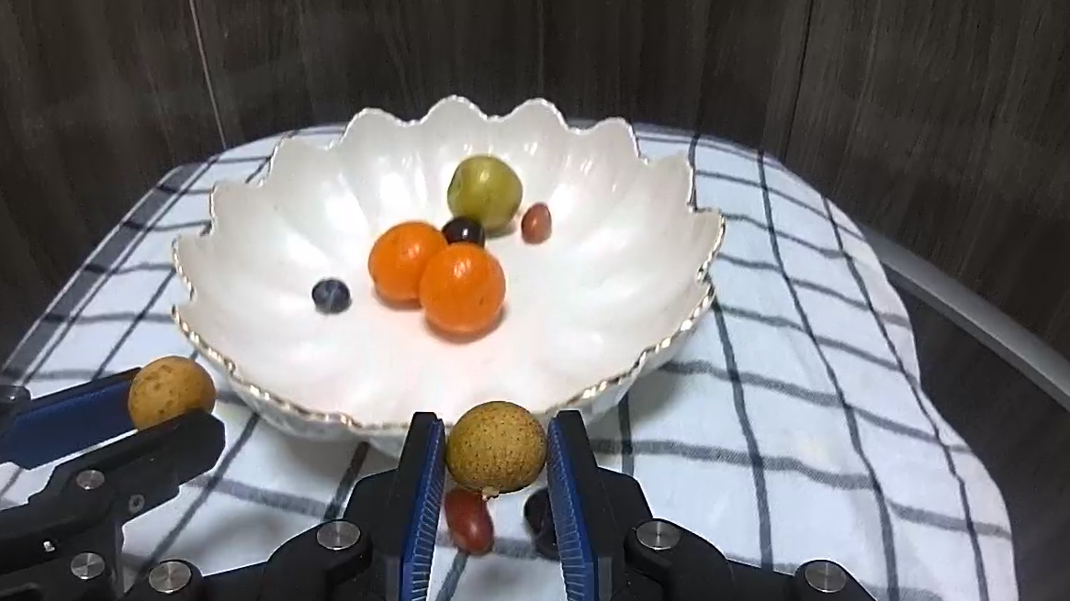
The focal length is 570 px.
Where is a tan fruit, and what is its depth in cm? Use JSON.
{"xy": [499, 444], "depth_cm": 11.5}
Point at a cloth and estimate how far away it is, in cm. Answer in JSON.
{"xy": [790, 436], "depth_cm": 23.3}
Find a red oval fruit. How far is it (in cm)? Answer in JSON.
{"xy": [468, 518], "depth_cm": 20.4}
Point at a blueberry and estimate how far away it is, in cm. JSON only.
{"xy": [331, 294], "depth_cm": 30.7}
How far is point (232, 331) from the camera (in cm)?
26.4
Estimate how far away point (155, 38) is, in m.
0.458
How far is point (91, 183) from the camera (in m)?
0.484
